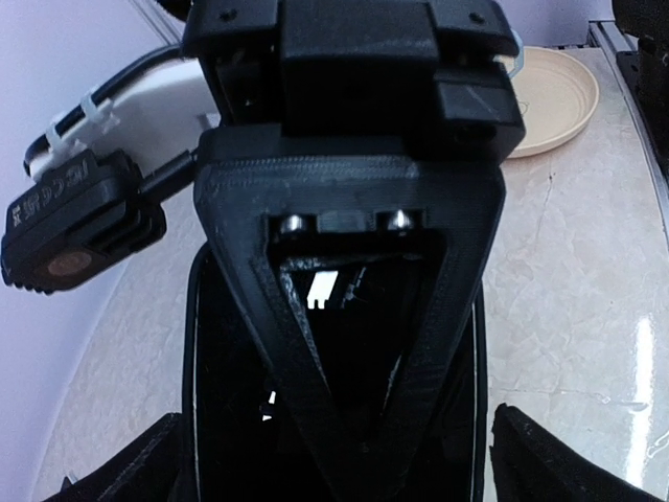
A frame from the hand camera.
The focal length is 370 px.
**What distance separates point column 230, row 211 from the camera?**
70 millimeters

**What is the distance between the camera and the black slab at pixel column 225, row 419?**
81 millimeters

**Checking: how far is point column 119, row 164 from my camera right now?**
88 millimeters

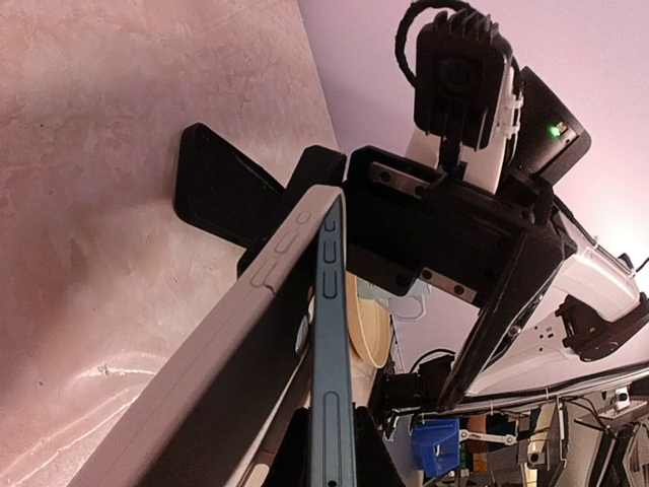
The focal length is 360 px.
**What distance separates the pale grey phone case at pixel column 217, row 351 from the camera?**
68 millimeters

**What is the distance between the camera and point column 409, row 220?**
179 millimeters

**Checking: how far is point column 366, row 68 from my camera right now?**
645 millimeters

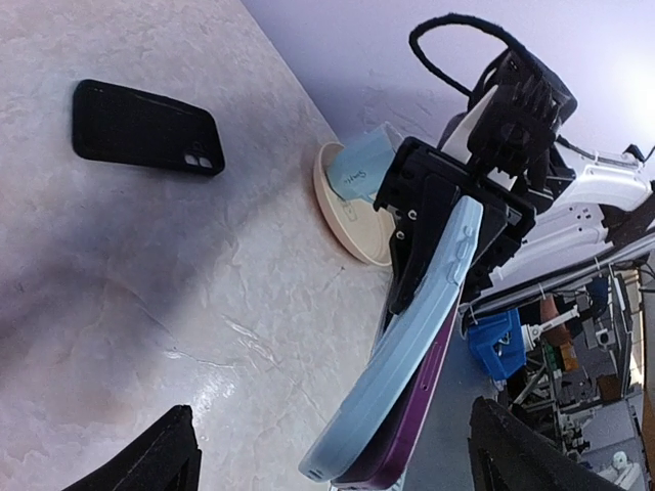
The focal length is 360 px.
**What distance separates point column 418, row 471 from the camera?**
415 millimeters

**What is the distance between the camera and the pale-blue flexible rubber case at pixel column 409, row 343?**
114 millimeters

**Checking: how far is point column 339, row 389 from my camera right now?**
363 millimeters

